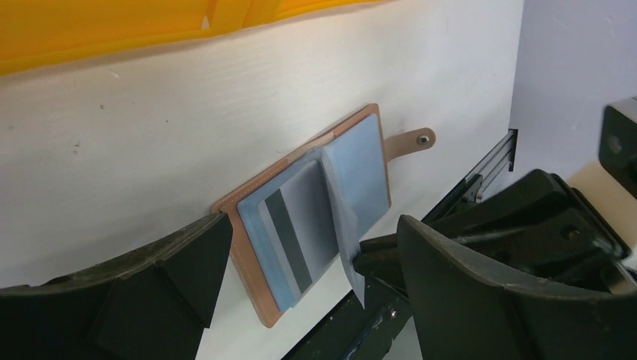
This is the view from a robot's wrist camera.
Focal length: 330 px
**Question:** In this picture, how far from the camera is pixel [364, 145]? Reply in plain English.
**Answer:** Pixel [364, 145] is at a depth of 0.264 m.

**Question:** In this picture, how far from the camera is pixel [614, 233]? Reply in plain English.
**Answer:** Pixel [614, 233] is at a depth of 0.167 m.

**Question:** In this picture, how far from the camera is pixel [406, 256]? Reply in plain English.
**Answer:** Pixel [406, 256] is at a depth of 0.128 m.

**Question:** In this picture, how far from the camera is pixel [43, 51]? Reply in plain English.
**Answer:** Pixel [43, 51] is at a depth of 0.090 m.

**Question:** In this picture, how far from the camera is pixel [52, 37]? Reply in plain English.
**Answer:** Pixel [52, 37] is at a depth of 0.088 m.

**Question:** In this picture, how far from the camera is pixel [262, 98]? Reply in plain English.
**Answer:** Pixel [262, 98] is at a depth of 0.186 m.

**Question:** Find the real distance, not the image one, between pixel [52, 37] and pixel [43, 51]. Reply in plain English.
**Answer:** The straight-line distance between pixel [52, 37] and pixel [43, 51] is 0.005 m.

